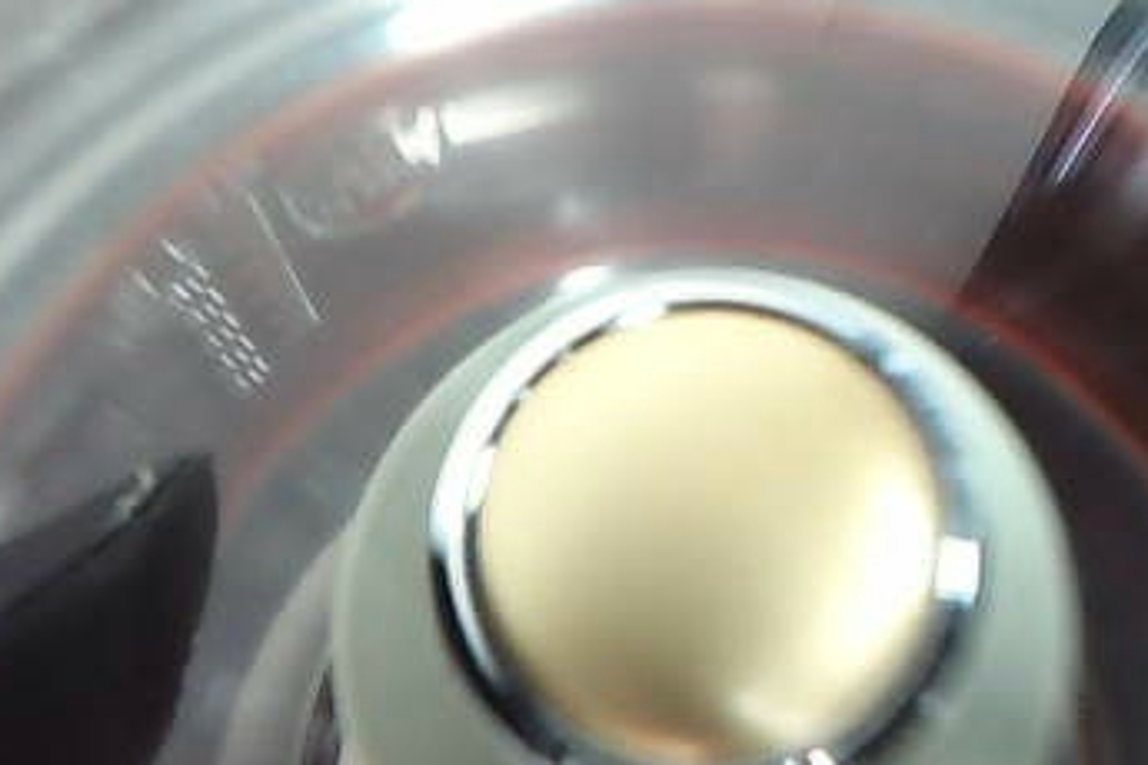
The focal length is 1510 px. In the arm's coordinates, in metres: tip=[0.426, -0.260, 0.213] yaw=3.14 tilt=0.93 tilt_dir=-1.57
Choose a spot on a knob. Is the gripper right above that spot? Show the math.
Knob: pixel (707, 540)
Where the gripper would land: (728, 493)
Gap right in the image ≈ -0.002 m
Gap up in the image ≈ -0.005 m
Image right, in the arm's axes = (cos(yaw), sin(yaw)) = (cos(3.14), sin(3.14)) = (-1.000, 0.002)
Image up, in the arm's axes = (-sin(yaw), cos(yaw)) = (-0.002, -1.000)
Move = gap right * image right + gap up * image up = -0.002 * (-1.000, 0.002) + (-0.005) * (-0.002, -1.000) = (0.002, 0.005) m
Goal = tip + move = (0.426, -0.260) + (0.002, 0.005) = (0.428, -0.255) m
Distance to move = sqrt(0.002^2 + 0.005^2) = 0.005 m
Lined up (within 0.02 m)? 0.005 < 0.02, so yes
